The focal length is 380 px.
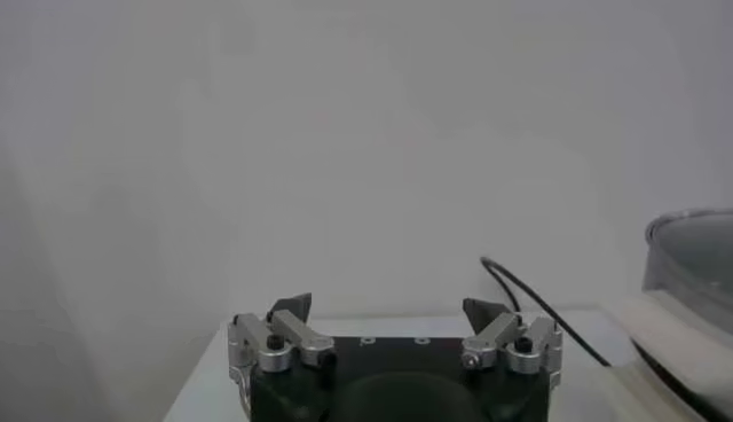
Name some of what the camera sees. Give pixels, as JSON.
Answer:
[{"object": "steamer", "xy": [692, 248]}]

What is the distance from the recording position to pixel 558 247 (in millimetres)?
542

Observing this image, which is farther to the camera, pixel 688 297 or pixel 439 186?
pixel 439 186

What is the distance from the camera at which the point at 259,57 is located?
45.6 cm

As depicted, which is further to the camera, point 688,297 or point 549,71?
point 549,71

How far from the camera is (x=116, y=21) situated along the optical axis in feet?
1.44

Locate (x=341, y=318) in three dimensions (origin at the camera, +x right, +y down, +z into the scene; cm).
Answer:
(-3.9, 15.5, 55.5)

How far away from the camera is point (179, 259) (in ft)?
1.72

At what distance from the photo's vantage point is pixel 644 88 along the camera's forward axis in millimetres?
485

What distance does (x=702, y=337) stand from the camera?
0.654 ft

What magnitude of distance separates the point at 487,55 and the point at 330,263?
0.34m

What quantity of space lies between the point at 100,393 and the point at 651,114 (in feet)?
2.93

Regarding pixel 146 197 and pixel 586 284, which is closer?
pixel 146 197

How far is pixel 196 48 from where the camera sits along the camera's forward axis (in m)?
0.45

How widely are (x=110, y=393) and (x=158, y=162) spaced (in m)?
0.38

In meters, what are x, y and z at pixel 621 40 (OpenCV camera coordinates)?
(0.315, -0.214, 0.465)

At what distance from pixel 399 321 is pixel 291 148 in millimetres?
283

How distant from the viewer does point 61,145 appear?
47.7 cm
